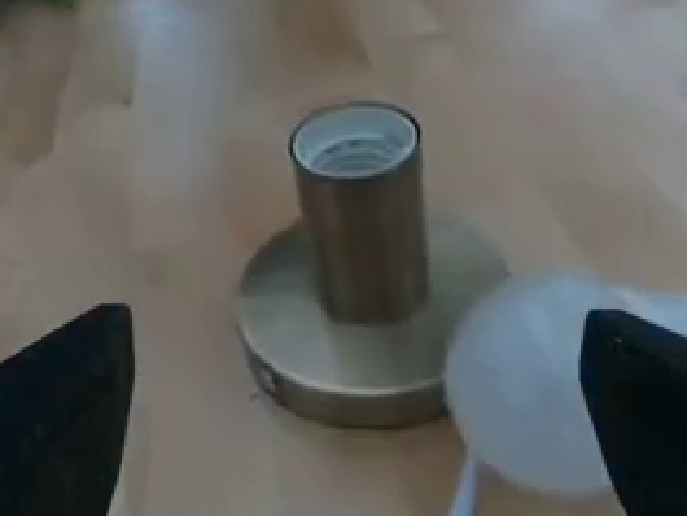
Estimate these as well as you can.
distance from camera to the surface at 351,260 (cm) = 25.7
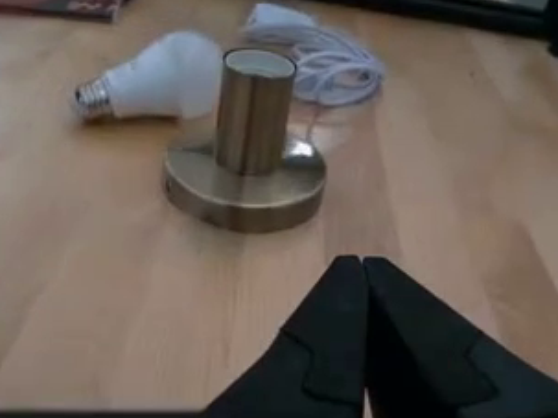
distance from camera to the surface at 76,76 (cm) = 45.4
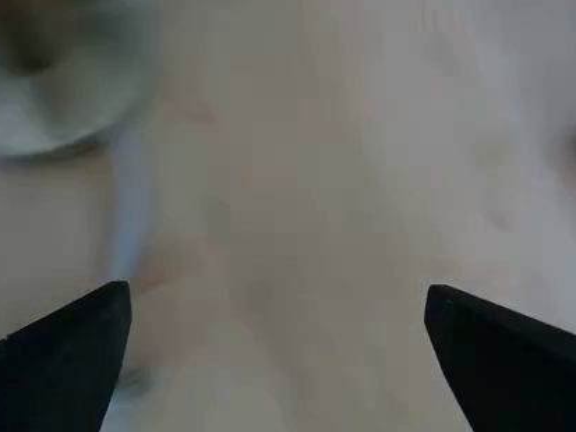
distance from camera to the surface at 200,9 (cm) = 19.1
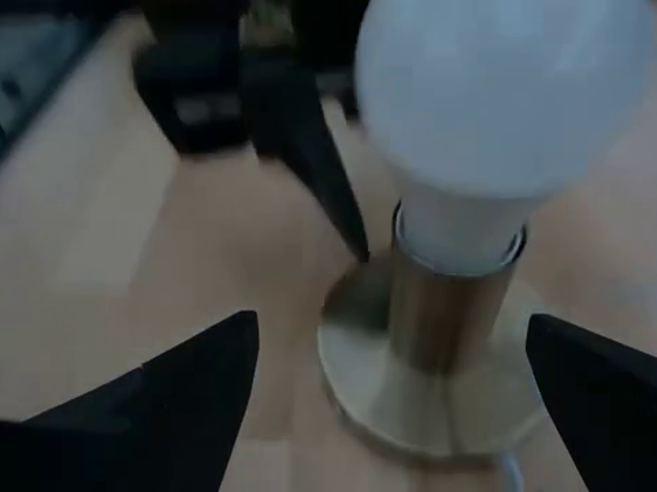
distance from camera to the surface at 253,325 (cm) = 10.3
